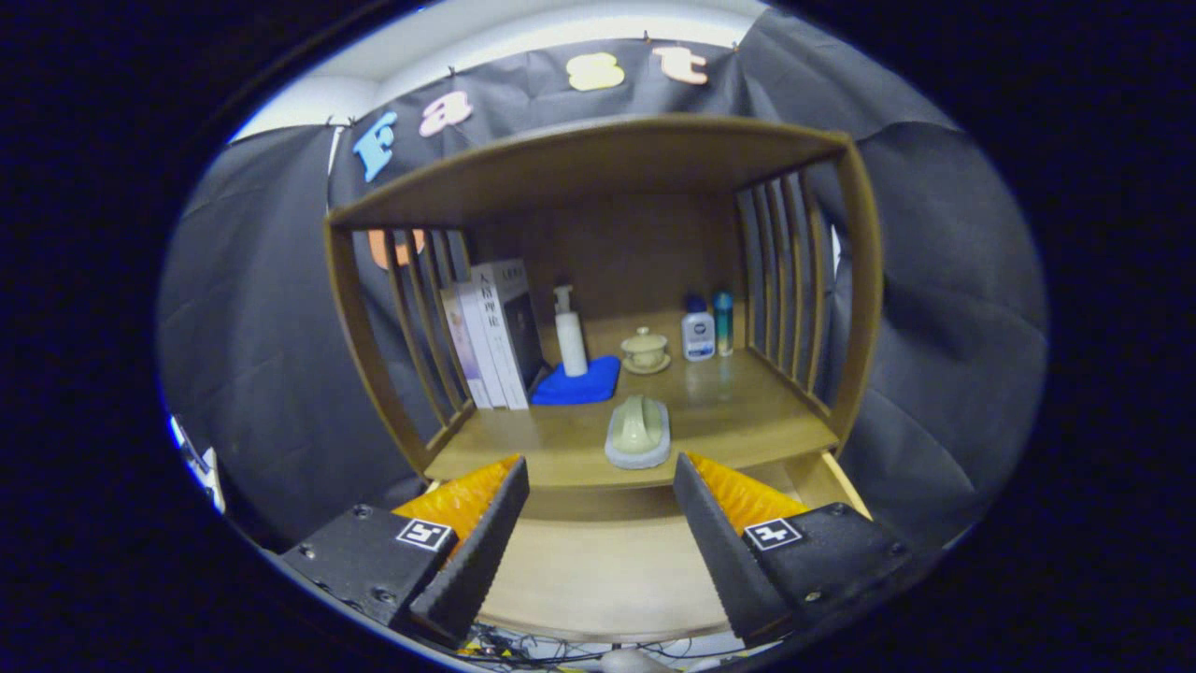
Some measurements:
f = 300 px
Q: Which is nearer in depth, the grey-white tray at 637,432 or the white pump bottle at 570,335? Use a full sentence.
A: Out of the grey-white tray at 637,432 and the white pump bottle at 570,335, closest to the camera is the grey-white tray.
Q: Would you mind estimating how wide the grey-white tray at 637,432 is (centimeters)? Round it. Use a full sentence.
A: The estimated width of the grey-white tray at 637,432 is 7 centimeters.
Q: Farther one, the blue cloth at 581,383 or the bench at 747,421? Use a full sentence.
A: Out of the blue cloth at 581,383 and the bench at 747,421, the one further from the camera is the blue cloth.
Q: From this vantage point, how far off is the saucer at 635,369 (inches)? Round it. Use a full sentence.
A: The saucer at 635,369 lies at roughly 22 inches from the camera.
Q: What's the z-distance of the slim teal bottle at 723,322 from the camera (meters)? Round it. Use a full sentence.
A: The camera is separated from the slim teal bottle at 723,322 by 0.55 meters.
